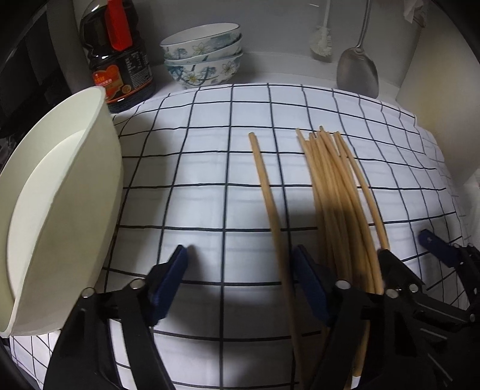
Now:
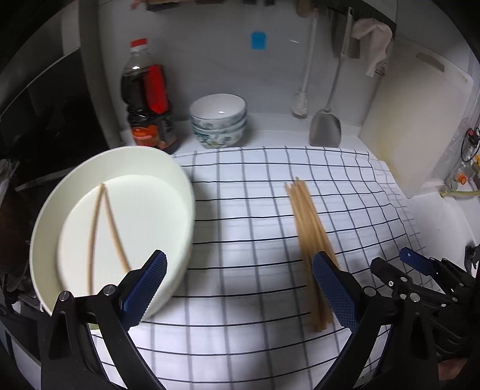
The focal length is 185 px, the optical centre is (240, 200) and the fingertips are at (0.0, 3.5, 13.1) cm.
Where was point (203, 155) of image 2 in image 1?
[176, 96]
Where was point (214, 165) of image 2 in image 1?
[188, 106]
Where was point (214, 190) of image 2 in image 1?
[180, 139]
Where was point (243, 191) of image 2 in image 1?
[226, 140]
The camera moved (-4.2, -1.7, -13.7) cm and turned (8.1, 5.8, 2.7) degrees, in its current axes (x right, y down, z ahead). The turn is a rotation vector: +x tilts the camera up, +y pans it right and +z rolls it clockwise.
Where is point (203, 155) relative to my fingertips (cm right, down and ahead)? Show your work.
In image 1: (176, 96)
Lens distortion: too large to triangulate
Estimated depth ≈ 35.7 cm
Right of the camera ≈ -7.3 cm
Down from the camera ≈ -9.0 cm
From the fingertips = (right, down, depth) - fingertips = (-7.3, -9.0, 35.7) - (0.0, 3.5, 13.1) = (-7.3, -12.5, 22.6) cm
Between the fingers? no
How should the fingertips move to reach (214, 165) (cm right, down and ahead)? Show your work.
In image 1: (188, 106)
Lens distortion: too large to triangulate
Estimated depth ≈ 34.5 cm
Right of the camera ≈ -4.8 cm
Down from the camera ≈ -6.7 cm
From the fingertips = (right, down, depth) - fingertips = (-4.8, -6.7, 34.5) - (0.0, 3.5, 13.1) = (-4.8, -10.2, 21.4) cm
Between the fingers? no
